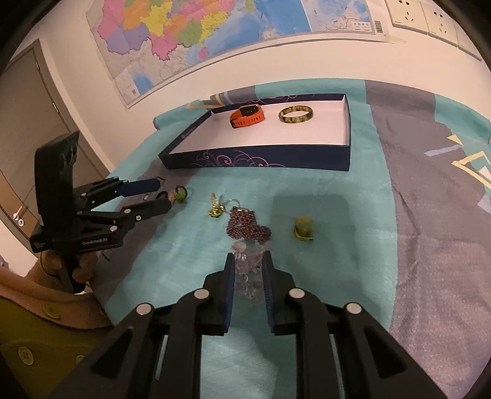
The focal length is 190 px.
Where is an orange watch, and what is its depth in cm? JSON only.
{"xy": [241, 118], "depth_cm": 31.2}
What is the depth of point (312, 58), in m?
0.281
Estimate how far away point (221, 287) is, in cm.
8.5
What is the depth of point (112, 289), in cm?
17.2
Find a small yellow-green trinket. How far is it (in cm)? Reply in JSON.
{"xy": [304, 229], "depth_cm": 14.5}
